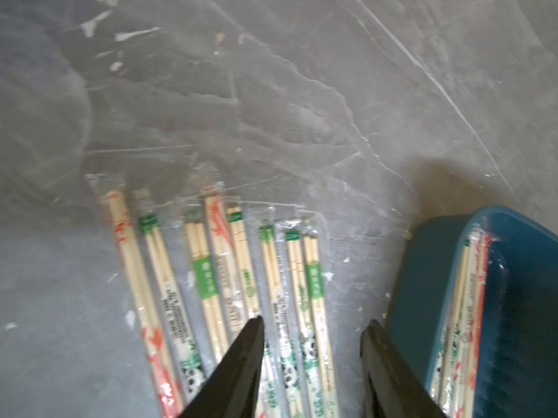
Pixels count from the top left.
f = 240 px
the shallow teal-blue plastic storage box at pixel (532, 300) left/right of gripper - right
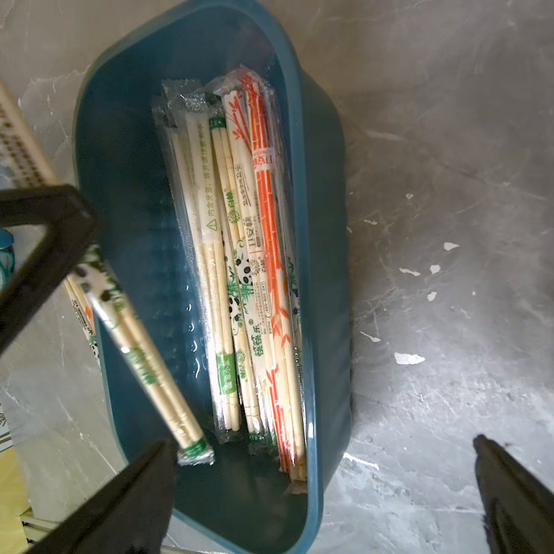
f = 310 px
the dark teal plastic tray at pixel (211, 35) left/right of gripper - left
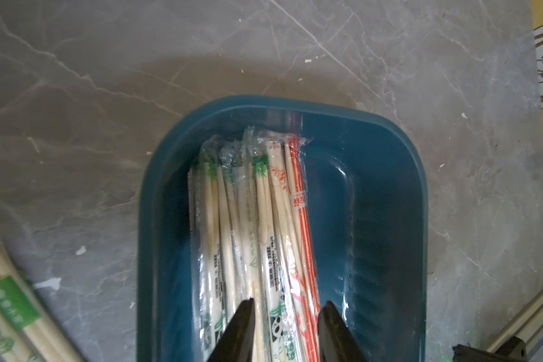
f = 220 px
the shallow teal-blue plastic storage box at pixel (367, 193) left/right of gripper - right
